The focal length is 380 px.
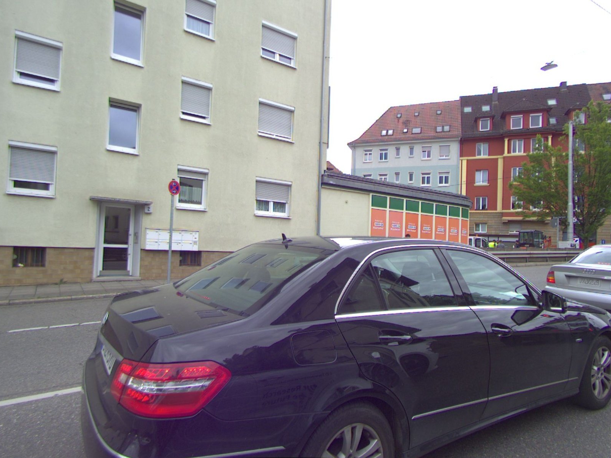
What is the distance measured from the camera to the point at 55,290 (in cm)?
900

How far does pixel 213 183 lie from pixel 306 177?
4.04 metres

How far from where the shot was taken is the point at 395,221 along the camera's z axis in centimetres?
1857

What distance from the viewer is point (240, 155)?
13677 millimetres

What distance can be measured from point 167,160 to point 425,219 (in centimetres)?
1336

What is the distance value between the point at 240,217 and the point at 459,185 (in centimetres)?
4232

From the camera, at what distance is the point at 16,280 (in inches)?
384

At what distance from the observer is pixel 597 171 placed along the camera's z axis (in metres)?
26.8

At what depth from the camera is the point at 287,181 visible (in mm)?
14937

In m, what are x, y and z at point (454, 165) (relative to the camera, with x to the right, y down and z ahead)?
(19.15, -7.81, 49.64)

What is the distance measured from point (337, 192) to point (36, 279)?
37.0 feet

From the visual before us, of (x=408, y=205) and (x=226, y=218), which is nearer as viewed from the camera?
(x=226, y=218)

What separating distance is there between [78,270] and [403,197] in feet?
47.1

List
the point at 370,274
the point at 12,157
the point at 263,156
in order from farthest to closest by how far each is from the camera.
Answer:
1. the point at 263,156
2. the point at 12,157
3. the point at 370,274

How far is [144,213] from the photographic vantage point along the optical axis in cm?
1173

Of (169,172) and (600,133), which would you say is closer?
(169,172)

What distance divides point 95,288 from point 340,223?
401 inches

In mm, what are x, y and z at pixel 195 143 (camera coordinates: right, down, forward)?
(-3777, -2802, 12701)

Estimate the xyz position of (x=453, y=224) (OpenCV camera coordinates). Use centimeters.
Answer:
(821, -24, 2139)

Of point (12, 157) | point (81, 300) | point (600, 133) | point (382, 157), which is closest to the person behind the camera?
point (81, 300)

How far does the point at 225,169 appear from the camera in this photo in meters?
13.3

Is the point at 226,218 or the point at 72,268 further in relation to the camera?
the point at 226,218

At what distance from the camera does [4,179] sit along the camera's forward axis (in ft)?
31.8
